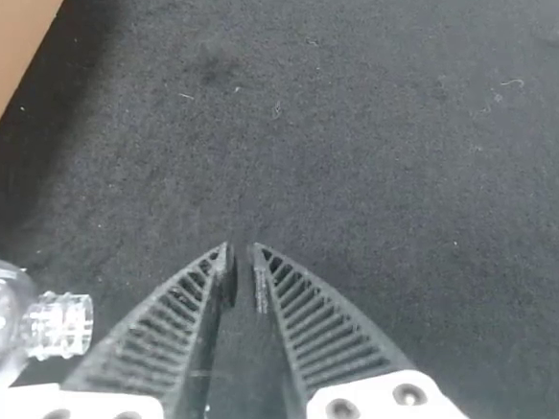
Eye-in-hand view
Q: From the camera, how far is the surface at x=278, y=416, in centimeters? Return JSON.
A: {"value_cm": 15.8}
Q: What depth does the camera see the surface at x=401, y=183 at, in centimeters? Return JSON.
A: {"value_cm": 20.7}
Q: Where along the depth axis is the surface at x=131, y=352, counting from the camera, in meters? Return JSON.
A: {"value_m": 0.092}
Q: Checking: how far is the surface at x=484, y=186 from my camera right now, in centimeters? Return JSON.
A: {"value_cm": 21.6}
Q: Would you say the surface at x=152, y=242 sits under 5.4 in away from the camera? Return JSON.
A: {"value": false}
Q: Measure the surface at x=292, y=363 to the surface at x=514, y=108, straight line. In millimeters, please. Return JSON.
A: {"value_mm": 214}
